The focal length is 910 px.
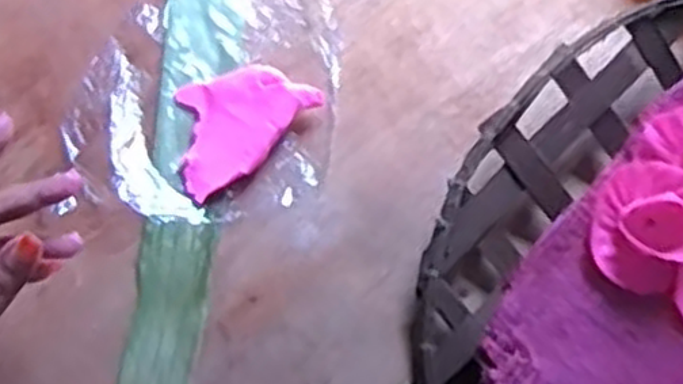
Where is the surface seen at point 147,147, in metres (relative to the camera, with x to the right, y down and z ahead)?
(-0.119, -0.027, 0.545)

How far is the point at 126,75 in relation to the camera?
55.2 cm

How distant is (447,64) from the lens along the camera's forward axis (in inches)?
22.53

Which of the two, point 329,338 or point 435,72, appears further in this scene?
point 435,72

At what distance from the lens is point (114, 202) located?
1.763 feet

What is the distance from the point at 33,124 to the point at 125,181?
0.243ft

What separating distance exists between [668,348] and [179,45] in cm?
32.7

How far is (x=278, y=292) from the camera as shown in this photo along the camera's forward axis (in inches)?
20.72

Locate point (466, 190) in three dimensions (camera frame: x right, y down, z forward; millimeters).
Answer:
(66, -1, 515)

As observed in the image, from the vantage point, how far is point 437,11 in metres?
0.58

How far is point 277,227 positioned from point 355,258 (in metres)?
0.05

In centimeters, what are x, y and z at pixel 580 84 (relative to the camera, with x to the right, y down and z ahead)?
(13.1, -6.1, 53.4)

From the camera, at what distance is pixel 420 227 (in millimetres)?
540

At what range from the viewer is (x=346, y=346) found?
1.697 ft

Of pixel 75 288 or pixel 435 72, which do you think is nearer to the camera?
pixel 75 288

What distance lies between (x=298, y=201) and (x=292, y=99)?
60 millimetres

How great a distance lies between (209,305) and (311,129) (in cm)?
12.2

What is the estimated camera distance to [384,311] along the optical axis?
0.52 metres

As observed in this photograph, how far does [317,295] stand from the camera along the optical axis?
1.725 ft

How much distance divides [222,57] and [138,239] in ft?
0.41
